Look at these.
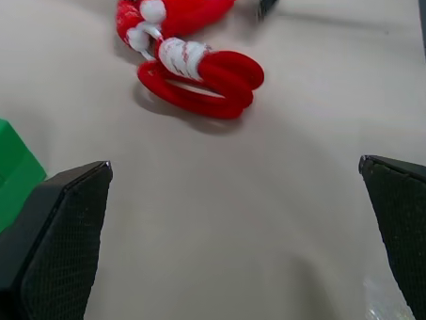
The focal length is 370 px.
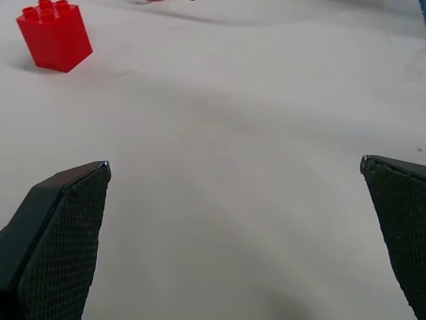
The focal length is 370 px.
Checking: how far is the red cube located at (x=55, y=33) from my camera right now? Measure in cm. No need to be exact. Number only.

24

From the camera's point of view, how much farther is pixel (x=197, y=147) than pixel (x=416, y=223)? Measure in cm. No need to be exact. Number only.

12

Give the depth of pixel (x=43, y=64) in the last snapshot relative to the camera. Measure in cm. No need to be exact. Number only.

26

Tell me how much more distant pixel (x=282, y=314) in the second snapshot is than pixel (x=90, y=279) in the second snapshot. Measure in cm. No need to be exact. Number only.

5

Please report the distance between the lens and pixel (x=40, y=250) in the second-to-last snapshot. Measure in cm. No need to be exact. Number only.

6

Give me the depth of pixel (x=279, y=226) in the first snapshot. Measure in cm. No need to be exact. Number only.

14

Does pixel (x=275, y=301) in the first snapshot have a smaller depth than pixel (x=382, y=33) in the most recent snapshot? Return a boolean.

True

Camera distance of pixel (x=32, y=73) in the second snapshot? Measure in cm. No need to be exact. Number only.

26

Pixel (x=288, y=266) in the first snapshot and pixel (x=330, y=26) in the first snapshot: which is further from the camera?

pixel (x=330, y=26) in the first snapshot

